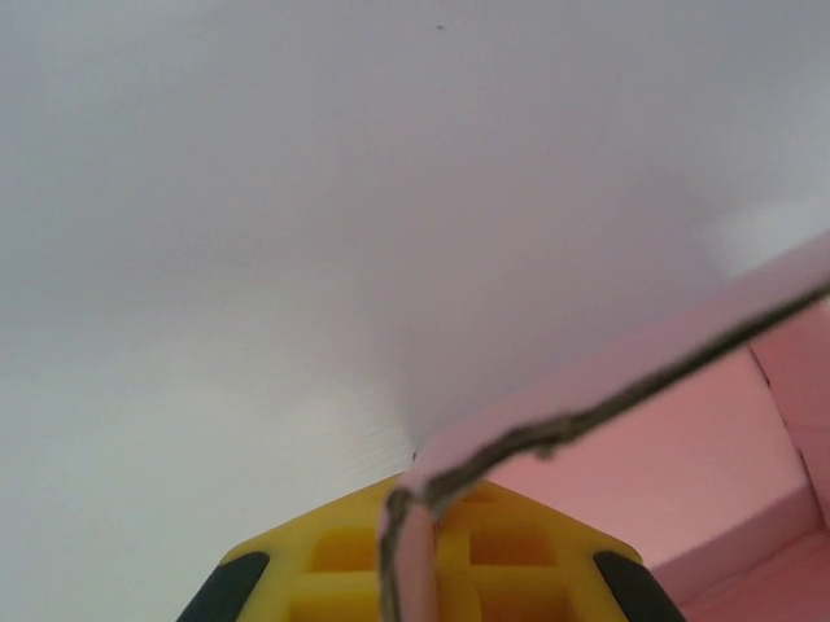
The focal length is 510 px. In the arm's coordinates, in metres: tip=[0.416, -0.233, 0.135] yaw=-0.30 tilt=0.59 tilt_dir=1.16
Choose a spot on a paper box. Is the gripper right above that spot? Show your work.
Paper box: pixel (675, 467)
Going straight down, the gripper lands at: (402, 433)
Offset right in the image ≈ 0.109 m
Offset up in the image ≈ -0.014 m
Image right, in the arm's axes = (cos(yaw), sin(yaw)) = (cos(-0.30), sin(-0.30)) = (0.955, -0.296)
Image up, in the arm's axes = (-sin(yaw), cos(yaw)) = (0.296, 0.955)
Move = offset right · image right + offset up · image up = 0.109 · (0.955, -0.296) + (-0.014) · (0.296, 0.955) = (0.100, -0.046) m
Target = tip + move = (0.416, -0.233) + (0.100, -0.046) = (0.516, -0.279) m
Length of the move = √(0.100² + (-0.046)²) = 0.110 m
Lined up (within 0.02 m)? 0.110 ≥ 0.02, so no
